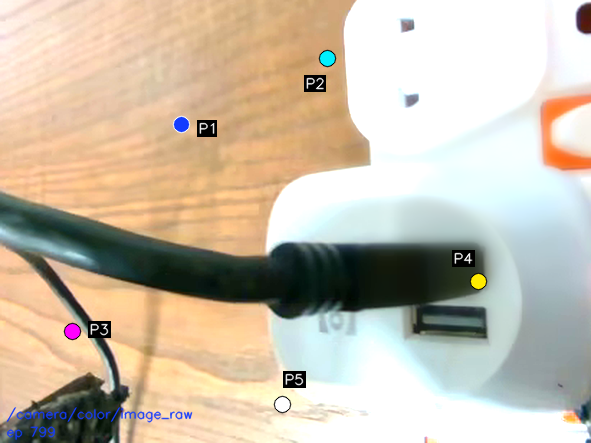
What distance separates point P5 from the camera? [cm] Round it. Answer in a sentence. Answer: Point P5 appears at a camera distance of 17 centimetres.
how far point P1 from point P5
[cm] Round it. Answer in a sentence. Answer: The estimated distance from point P5 to point P1 is 12 centimetres.
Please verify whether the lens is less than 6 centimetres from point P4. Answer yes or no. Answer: No.
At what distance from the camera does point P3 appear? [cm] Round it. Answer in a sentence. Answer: The z-distance from the camera to point P3 is 26 centimetres.
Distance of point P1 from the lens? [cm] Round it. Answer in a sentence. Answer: Seen from the camera, point P1 lies at a depth of 21 centimetres.
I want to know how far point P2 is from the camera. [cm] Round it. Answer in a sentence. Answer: The image puts point P2 at a depth of 16 centimetres.
